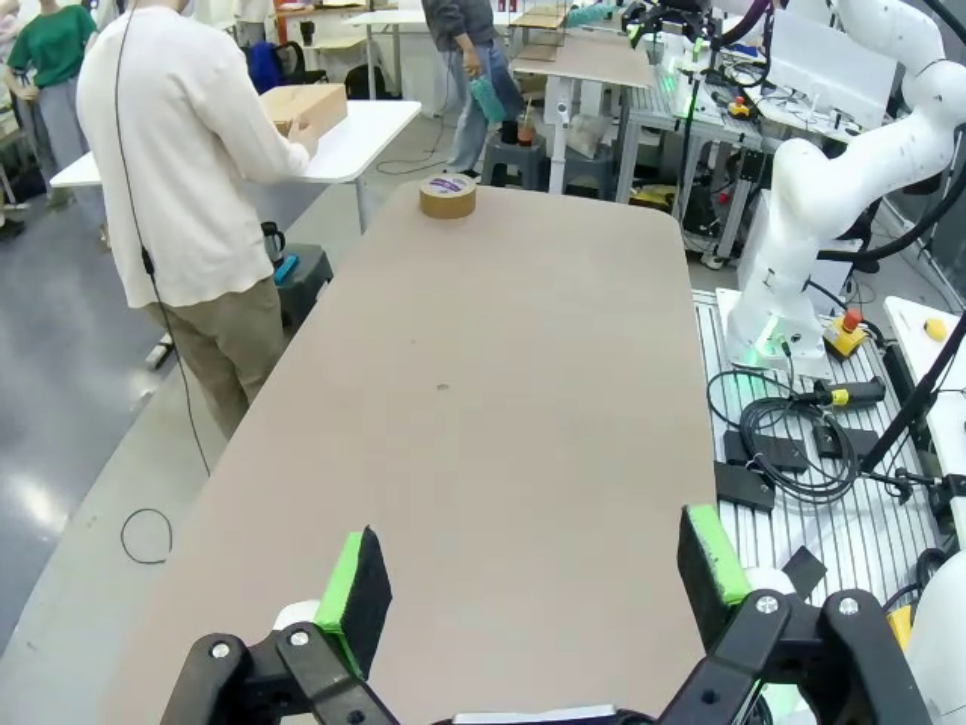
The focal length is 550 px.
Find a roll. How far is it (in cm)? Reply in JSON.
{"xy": [447, 195], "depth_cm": 100.4}
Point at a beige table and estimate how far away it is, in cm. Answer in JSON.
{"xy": [512, 393], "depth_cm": 71.4}
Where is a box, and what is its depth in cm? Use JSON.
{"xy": [302, 104], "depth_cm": 129.6}
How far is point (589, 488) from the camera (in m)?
0.612
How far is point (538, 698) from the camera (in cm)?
44.5
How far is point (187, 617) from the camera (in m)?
0.480
